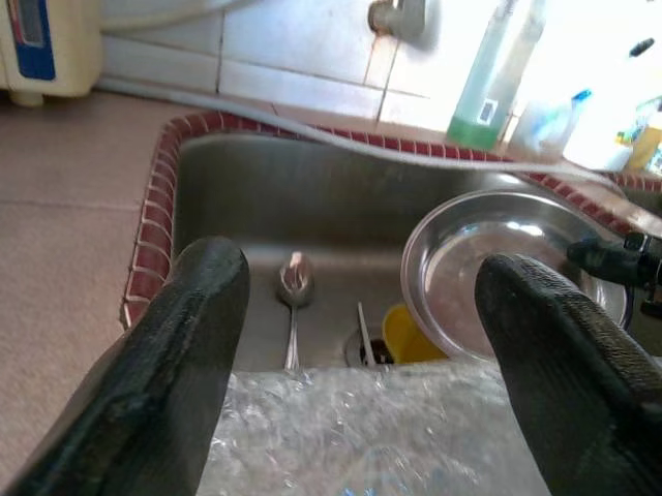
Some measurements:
What's the spatial distance between the point at column 449, row 298 and the yellow cup @ column 404, row 338? Answer in millimetres. Use a full sentence.
The distance from the point at column 449, row 298 to the yellow cup @ column 404, row 338 is 52 millimetres.
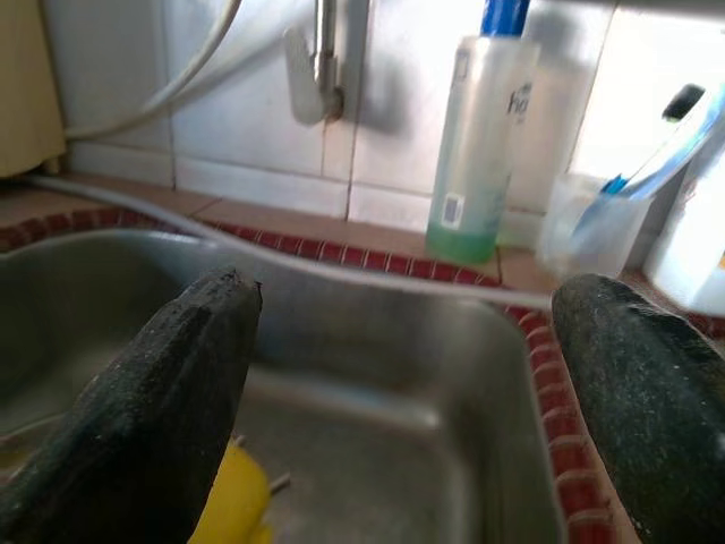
What's the spatial distance between the bottle @ column 482, row 136 and the point at column 710, row 218? Answer in millimetres. Use a full sentence.
The distance from the bottle @ column 482, row 136 to the point at column 710, row 218 is 178 millimetres.
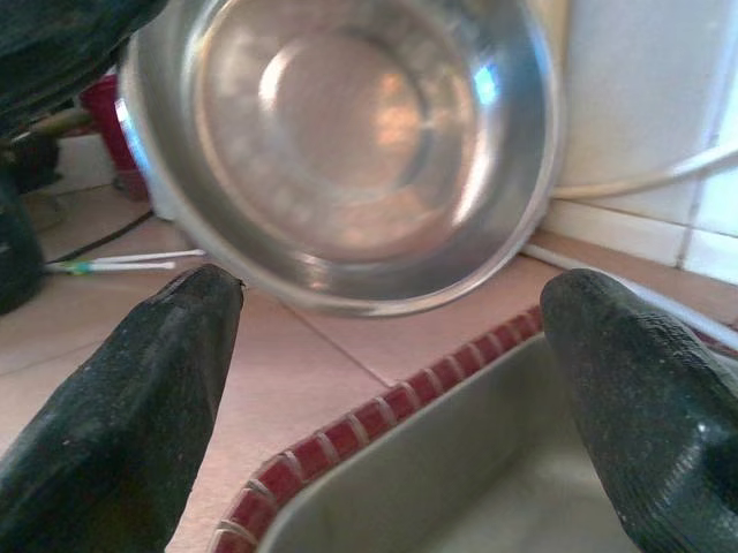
What's the spatial distance between the bowl @ column 345, row 137 and the point at column 641, row 442? Answer in millimetres. Use a full sentence.
The distance from the bowl @ column 345, row 137 to the point at column 641, row 442 is 158 millimetres.
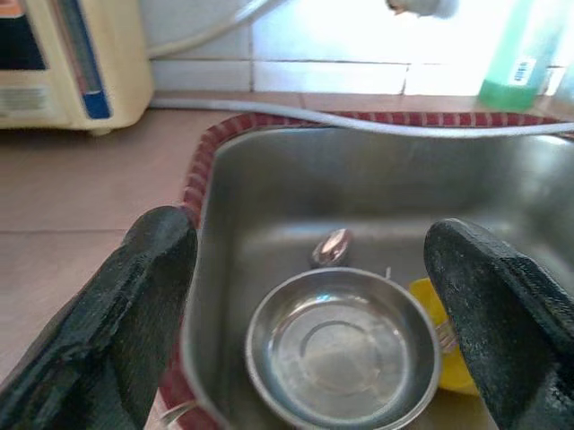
What's the spatial distance between the spoon @ column 331, row 246 and the round steel bowl @ column 336, row 349? Answer in millimetres. Use a full sentence.
The distance from the spoon @ column 331, row 246 to the round steel bowl @ column 336, row 349 is 123 millimetres.
